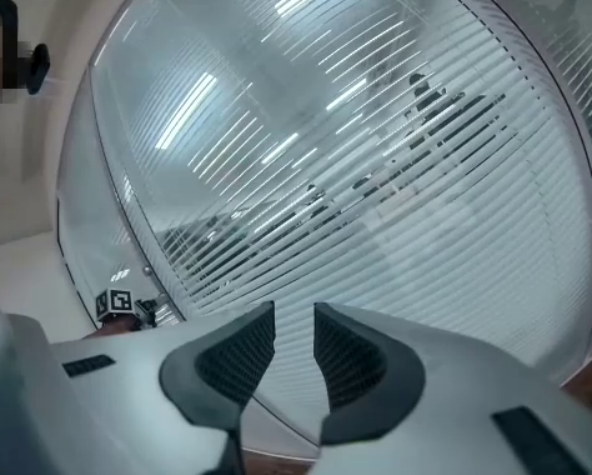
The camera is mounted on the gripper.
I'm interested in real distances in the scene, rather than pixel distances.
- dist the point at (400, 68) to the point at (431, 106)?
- I get 78 millimetres.
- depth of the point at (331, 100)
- It's 246 millimetres away.
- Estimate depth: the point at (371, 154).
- Around 257 millimetres.
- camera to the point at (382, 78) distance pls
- I'd estimate 212 millimetres.
